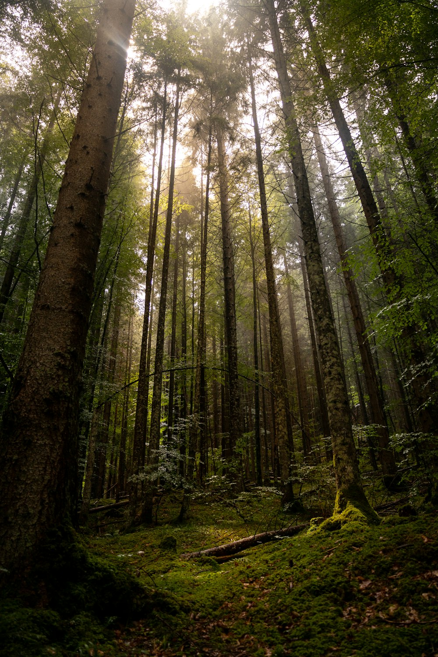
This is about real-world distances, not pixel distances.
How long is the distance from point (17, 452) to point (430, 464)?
783cm

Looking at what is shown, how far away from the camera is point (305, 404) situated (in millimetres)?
19094

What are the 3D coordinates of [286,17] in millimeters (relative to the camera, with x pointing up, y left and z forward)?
(9919, -2143, 10055)

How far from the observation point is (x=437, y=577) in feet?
7.77

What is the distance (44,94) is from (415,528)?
626 inches

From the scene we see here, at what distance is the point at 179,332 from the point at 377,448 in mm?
17359

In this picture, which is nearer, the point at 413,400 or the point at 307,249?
the point at 307,249

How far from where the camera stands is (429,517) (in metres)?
3.15

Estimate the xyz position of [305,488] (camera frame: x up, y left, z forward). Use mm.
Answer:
(-5364, -2899, 10570)

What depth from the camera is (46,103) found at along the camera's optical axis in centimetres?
1281

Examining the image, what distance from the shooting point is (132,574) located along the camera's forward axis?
2596 millimetres

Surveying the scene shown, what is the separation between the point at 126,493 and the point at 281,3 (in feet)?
65.9

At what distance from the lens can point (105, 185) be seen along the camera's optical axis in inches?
126

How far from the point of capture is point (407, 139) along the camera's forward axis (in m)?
7.71

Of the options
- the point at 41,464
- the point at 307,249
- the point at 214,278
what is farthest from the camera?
the point at 214,278

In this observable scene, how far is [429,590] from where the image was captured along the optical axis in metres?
2.29

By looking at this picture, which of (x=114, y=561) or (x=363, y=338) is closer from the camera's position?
(x=114, y=561)

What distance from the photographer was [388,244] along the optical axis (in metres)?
6.64

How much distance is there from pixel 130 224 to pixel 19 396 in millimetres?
7473

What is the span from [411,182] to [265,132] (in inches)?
260

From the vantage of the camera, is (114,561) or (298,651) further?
(114,561)

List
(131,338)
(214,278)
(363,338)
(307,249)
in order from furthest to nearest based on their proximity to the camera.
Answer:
(131,338) → (214,278) → (363,338) → (307,249)

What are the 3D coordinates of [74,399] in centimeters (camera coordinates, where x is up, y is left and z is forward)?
(-54, 111, 242)
